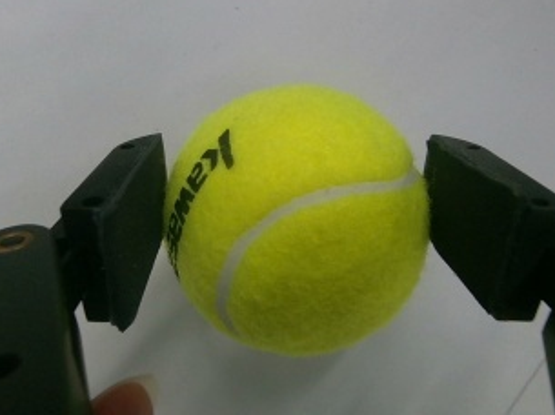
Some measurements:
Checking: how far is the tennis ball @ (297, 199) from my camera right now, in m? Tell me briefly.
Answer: The tennis ball @ (297, 199) appears at a camera distance of 0.066 metres.
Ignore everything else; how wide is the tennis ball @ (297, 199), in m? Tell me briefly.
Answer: The width across the tennis ball @ (297, 199) works out to 0.055 metres.
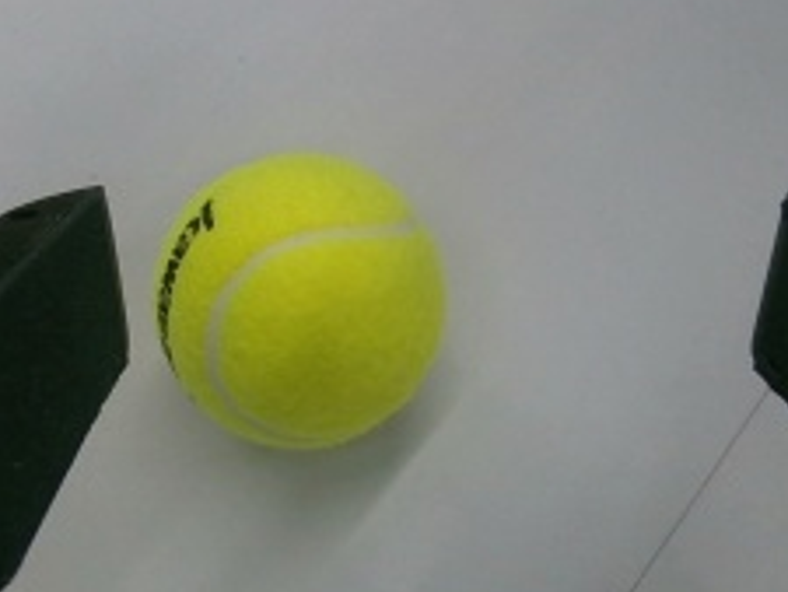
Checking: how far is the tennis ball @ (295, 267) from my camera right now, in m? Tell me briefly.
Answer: The tennis ball @ (295, 267) appears at a camera distance of 0.147 metres.
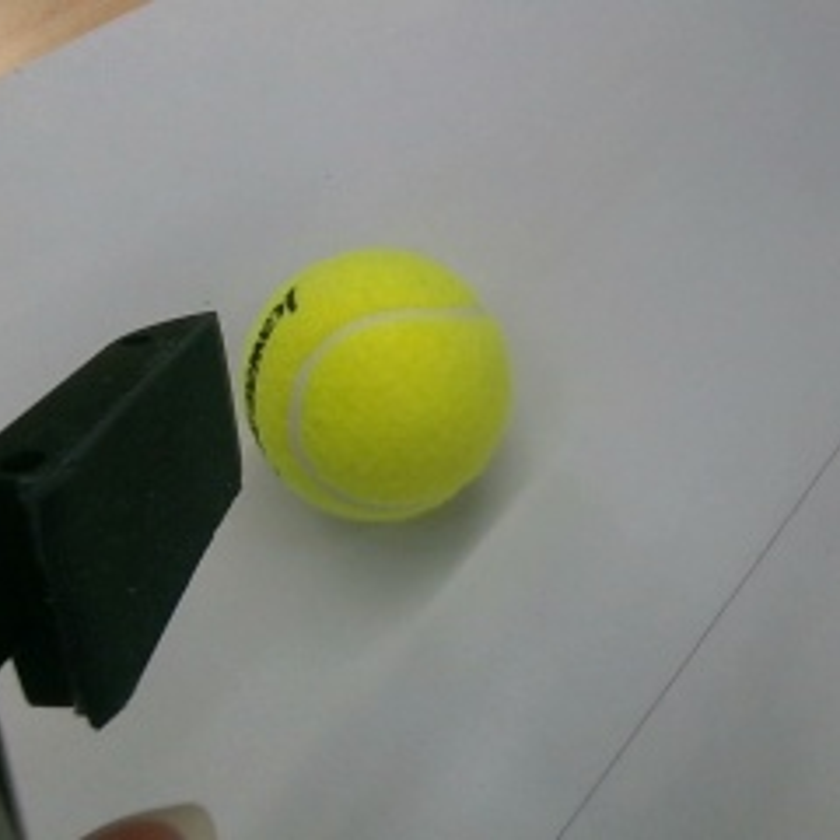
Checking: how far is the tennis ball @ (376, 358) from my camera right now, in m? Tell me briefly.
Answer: The tennis ball @ (376, 358) appears at a camera distance of 0.163 metres.
